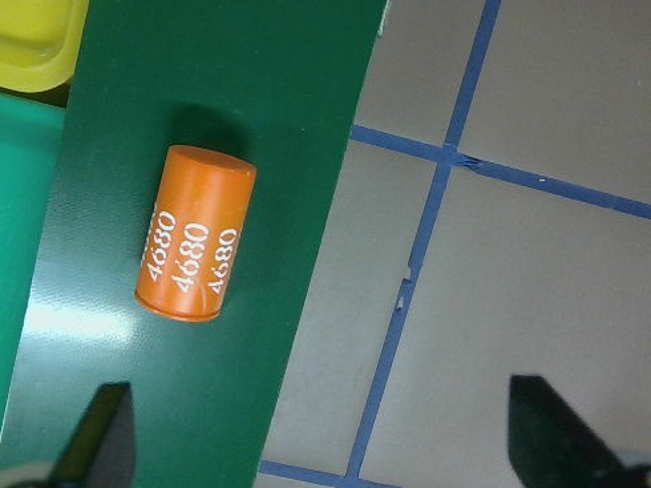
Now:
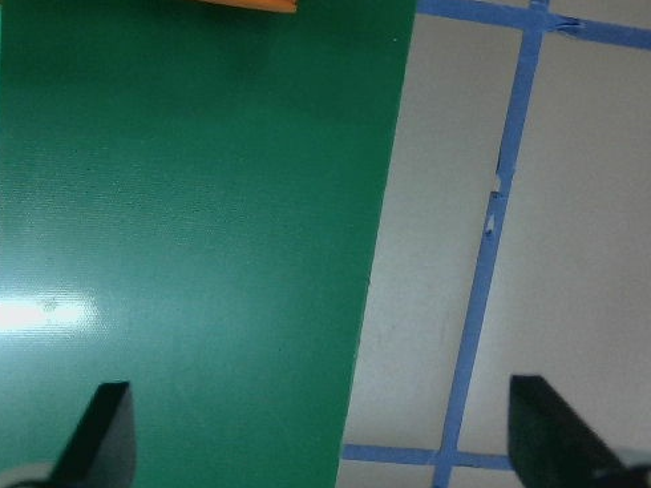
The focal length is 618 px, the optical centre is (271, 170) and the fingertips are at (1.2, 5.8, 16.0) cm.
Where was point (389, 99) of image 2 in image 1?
[318, 224]
